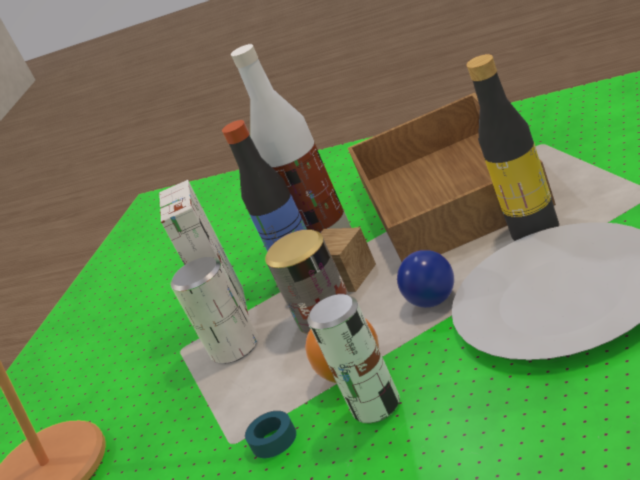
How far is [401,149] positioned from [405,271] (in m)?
0.394

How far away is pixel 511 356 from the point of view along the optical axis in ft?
3.242

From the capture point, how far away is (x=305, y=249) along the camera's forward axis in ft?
3.749

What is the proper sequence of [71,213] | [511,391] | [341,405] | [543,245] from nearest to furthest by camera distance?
[511,391] < [341,405] < [543,245] < [71,213]

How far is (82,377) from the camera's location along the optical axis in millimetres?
1320

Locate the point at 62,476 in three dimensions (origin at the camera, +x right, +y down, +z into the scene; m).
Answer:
(-0.292, 0.268, 1.110)

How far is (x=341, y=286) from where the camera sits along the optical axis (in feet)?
3.867

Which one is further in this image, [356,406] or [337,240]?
[337,240]

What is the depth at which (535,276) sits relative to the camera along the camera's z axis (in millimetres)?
1110

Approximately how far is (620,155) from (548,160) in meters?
0.100

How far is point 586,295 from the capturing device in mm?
1045

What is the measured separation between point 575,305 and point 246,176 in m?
0.442

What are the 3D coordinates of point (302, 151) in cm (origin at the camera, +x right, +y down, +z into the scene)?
(-2.3, -11.5, 127.4)

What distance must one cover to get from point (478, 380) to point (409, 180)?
0.490 meters

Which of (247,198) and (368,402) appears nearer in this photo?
(368,402)

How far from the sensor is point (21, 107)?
552.9 cm

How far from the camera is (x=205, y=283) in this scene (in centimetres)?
115.2

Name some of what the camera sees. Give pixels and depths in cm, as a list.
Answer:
- plate [553, 292]: 107.2 cm
- bottle [510, 155]: 111.9 cm
